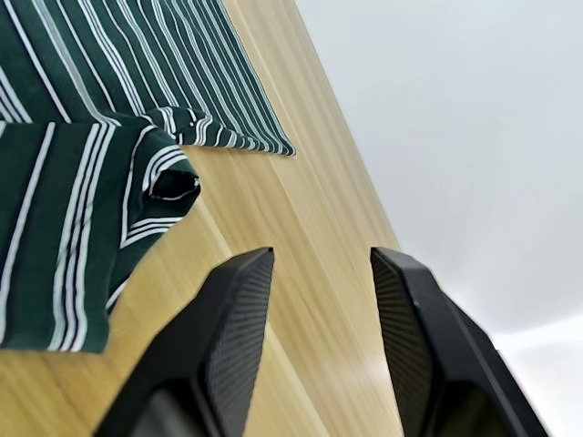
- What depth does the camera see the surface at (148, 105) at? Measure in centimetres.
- Its depth is about 19.1 cm.
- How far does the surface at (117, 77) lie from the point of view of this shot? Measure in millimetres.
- 177 mm or so.
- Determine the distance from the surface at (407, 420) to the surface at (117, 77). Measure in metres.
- approx 0.231 m
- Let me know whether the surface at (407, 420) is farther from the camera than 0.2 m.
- no
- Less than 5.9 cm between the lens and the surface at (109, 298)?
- no
